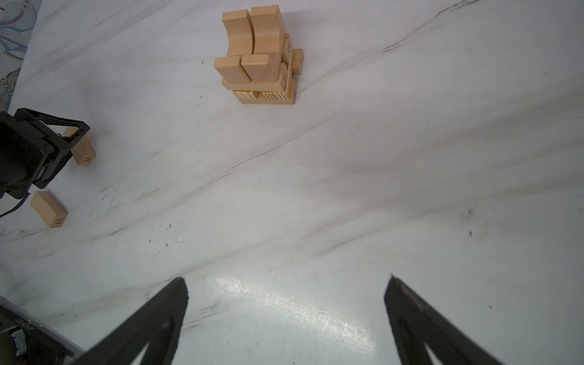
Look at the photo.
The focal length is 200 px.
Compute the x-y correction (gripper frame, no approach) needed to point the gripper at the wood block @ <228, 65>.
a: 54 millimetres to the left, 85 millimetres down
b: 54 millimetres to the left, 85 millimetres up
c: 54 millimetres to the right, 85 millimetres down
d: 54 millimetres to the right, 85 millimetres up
b
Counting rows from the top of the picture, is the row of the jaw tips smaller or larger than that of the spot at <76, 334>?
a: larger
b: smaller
b
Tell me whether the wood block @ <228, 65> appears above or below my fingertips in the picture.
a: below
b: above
b
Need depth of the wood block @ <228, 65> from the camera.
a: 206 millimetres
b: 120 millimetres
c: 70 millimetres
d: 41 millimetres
a
